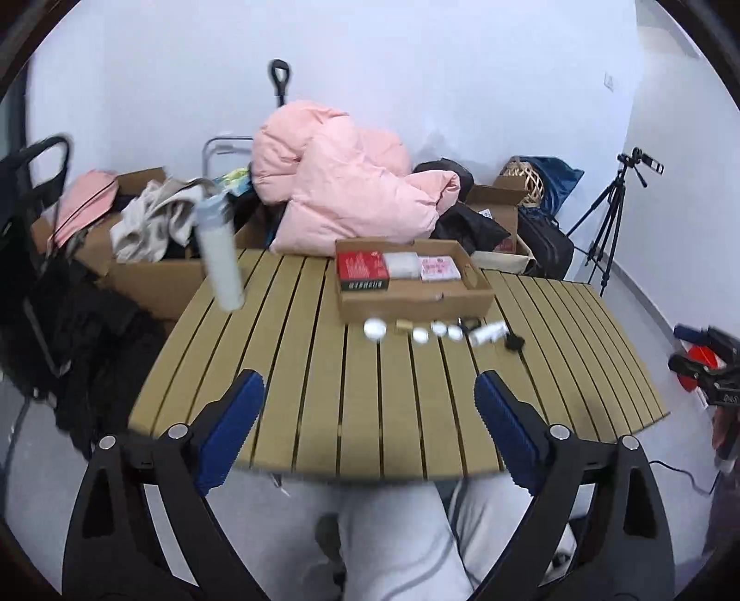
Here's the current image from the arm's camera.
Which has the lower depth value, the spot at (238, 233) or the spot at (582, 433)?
Going with the spot at (582, 433).
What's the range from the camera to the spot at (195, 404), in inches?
Depth: 14.2 inches.
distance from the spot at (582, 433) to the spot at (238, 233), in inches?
The distance is about 37.7 inches.
